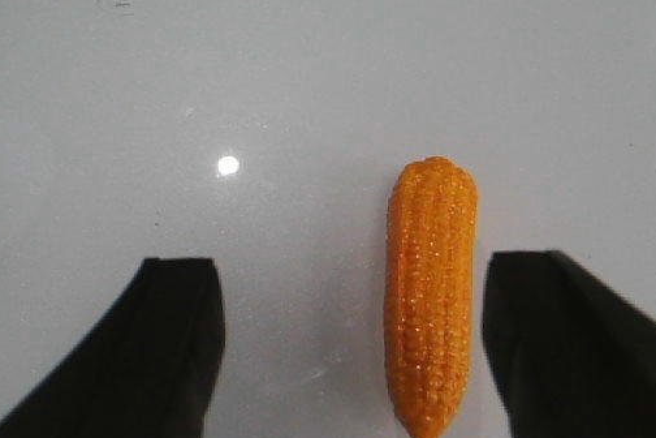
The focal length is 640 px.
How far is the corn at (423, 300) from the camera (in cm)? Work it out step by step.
Physical span ≈ 4.0 cm
Endpoints: (385, 299), (471, 303)
Apparent span = √((471 - 385)² + (303 - 299)²) = 86 px
Depth = focal length × physical span / apparent span = 640 × 4.0 / 86 = 29.8 cm
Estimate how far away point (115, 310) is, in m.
0.091
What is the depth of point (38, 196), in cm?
36.3
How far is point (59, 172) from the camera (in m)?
0.372
